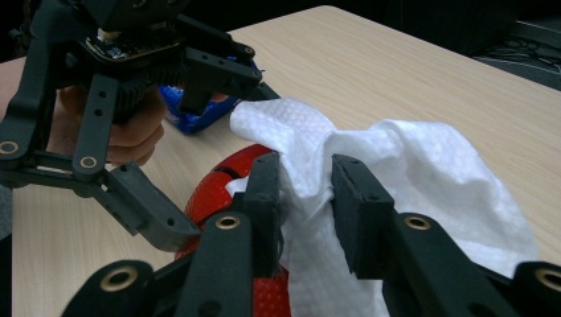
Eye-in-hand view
Prompt: how far past the white wipe at [396, 178] is the surface at [43, 226], depth-wise
Roughly is fine.
Response: ~14 cm

Prompt: how far past the surface at [304, 180] is the surface at [531, 36], depth-wise
Roughly is fine.
Response: ~175 cm

Prompt: how far past the surface at [312, 221] is the surface at [87, 263], depth-wise
Roughly is fine.
Response: ~13 cm

